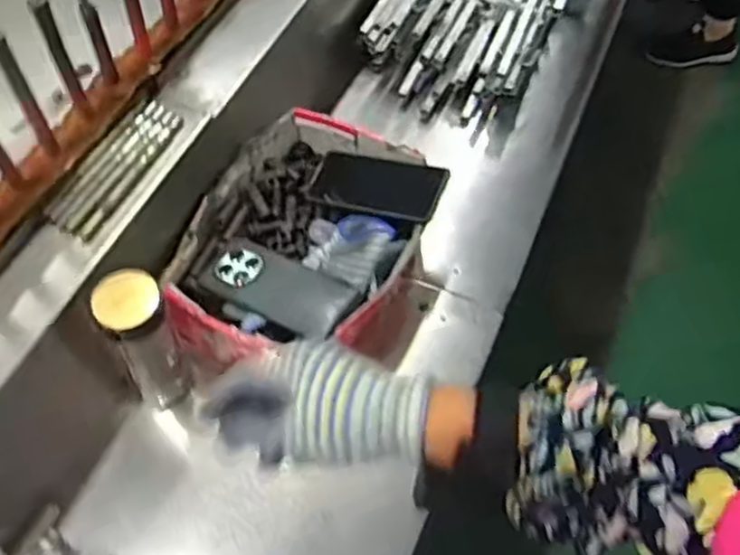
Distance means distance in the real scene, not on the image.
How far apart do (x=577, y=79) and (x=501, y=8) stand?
15.5 cm

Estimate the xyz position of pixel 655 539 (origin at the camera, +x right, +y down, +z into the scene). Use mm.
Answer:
(147, 135, 373)

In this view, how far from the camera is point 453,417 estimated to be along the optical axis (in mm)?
812

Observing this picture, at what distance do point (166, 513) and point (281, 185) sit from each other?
0.39 metres

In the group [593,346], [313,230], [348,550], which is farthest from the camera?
[593,346]

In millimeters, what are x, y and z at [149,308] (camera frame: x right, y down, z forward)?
(-199, 28, 654)

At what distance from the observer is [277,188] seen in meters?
0.86

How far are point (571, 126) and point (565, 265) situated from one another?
63.0 centimetres

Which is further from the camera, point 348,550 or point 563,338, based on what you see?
point 563,338

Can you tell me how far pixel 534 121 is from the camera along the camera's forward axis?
3.441 ft

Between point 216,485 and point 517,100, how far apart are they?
682 millimetres

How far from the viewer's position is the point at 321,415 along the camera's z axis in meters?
0.42

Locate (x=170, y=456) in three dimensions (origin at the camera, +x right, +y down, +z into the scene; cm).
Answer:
(-20.9, 18.7, 75.8)

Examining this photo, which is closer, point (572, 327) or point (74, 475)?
point (74, 475)

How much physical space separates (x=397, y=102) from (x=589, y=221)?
81.6 centimetres

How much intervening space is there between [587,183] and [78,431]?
132.7 cm

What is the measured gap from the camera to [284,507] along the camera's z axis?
0.73 metres

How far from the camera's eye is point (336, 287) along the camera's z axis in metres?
0.76

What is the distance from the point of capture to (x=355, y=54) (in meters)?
1.10

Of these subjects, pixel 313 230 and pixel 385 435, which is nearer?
pixel 385 435

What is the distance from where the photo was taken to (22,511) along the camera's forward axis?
69.8 cm

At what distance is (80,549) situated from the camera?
2.359 ft

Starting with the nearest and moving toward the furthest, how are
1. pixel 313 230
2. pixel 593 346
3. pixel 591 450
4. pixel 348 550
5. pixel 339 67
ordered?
pixel 591 450 → pixel 348 550 → pixel 313 230 → pixel 339 67 → pixel 593 346
